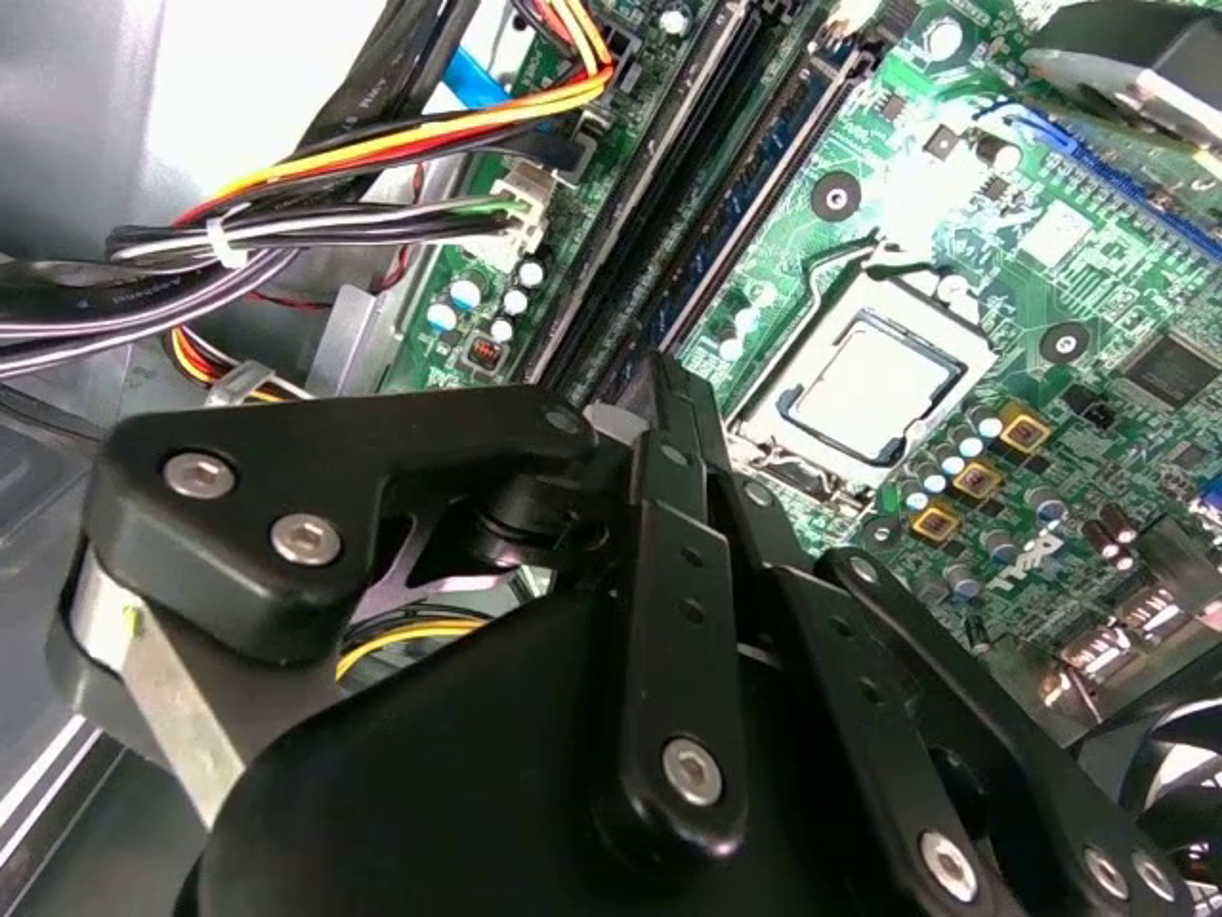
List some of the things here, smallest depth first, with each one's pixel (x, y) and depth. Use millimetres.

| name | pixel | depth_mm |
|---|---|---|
| power cable bundle | [231, 245] | 141 |
| blue cable | [472, 85] | 141 |
| blue cable | [1054, 136] | 160 |
| white power connector | [526, 182] | 171 |
| power cable bundle | [201, 362] | 193 |
| green motherboard | [1100, 321] | 195 |
| power cable bundle | [426, 619] | 223 |

